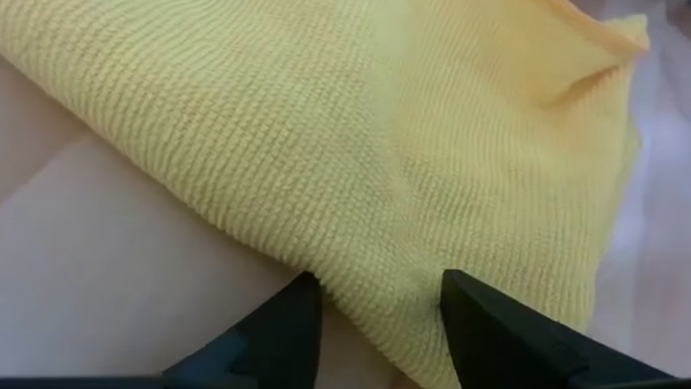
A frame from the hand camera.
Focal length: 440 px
Question: Which is farther from the spot the photo was taken from, the yellow towel seen at (x=348, y=129) or the point at (x=400, y=87)?
1. the point at (x=400, y=87)
2. the yellow towel seen at (x=348, y=129)
Answer: 1

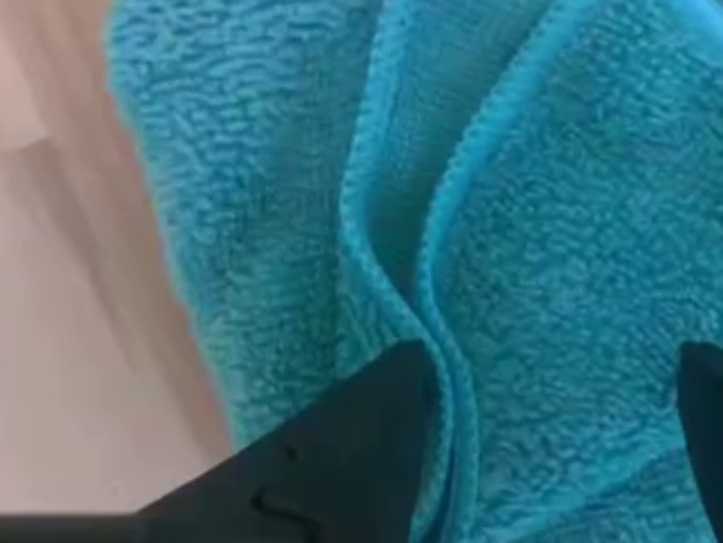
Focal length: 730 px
Question: Which is farther from the spot the photo was taken from, the point at (x=132, y=360) or the teal towel seen at (x=663, y=220)?
1. the teal towel seen at (x=663, y=220)
2. the point at (x=132, y=360)
Answer: 2

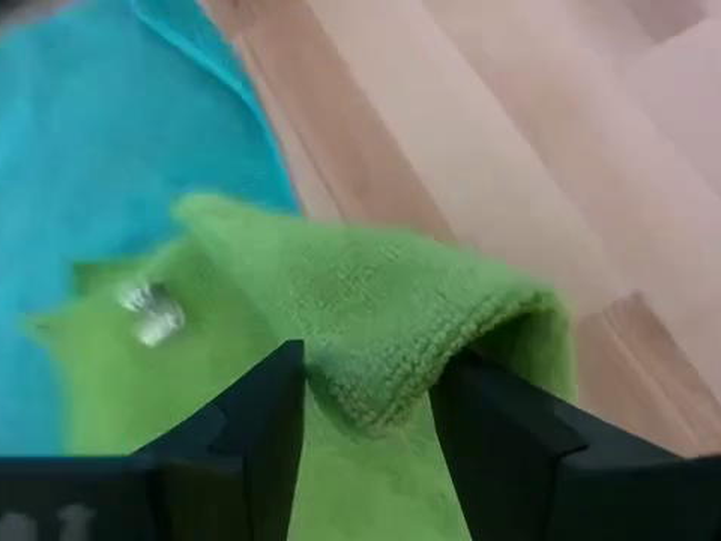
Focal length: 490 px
Question: Which is farther from the spot the photo was taken from, the green towel seen at (x=382, y=377) or the point at (x=123, y=242)?
1. the point at (x=123, y=242)
2. the green towel seen at (x=382, y=377)
Answer: 1

